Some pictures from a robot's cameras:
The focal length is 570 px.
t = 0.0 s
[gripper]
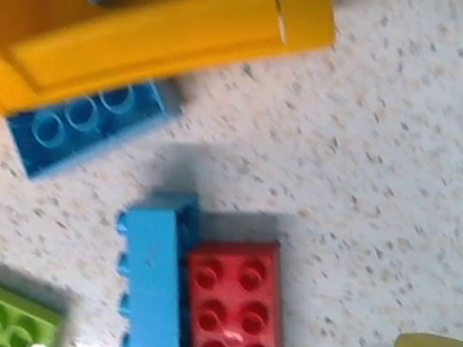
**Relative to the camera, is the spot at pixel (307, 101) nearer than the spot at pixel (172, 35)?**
no

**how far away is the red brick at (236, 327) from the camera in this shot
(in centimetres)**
21.0 centimetres

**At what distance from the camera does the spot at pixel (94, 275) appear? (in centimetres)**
24.2 centimetres

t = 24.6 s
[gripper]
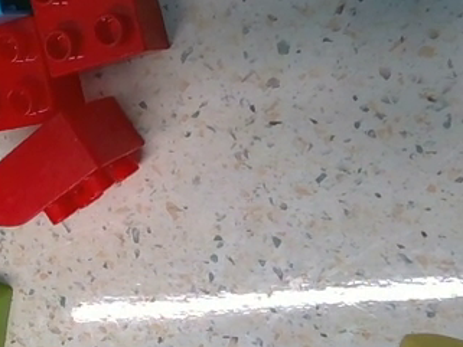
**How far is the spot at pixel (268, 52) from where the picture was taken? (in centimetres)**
16.2 centimetres

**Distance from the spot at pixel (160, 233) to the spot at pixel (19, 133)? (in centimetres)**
6.1 centimetres

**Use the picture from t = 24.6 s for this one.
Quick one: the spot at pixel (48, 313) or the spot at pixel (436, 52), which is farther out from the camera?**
the spot at pixel (48, 313)

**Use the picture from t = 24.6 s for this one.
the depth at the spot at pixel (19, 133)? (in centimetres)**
18.9 centimetres

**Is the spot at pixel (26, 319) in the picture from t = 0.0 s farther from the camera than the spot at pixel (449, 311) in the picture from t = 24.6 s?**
yes

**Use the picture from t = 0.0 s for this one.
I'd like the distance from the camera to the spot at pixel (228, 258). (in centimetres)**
20.7 centimetres

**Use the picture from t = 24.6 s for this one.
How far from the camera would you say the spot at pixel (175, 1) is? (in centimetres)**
16.5 centimetres

